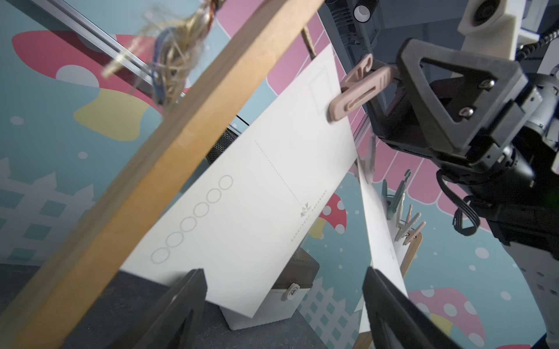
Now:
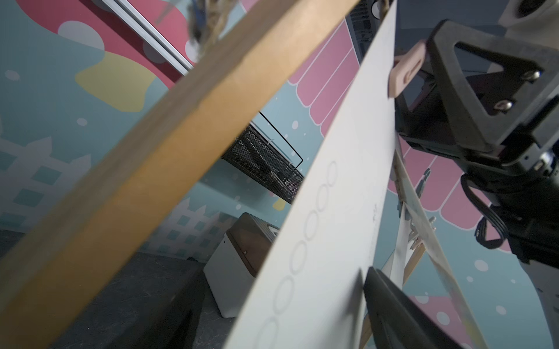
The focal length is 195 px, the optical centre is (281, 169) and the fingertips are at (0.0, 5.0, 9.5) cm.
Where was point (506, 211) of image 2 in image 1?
[477, 199]
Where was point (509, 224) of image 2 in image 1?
[481, 210]
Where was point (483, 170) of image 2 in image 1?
[454, 167]
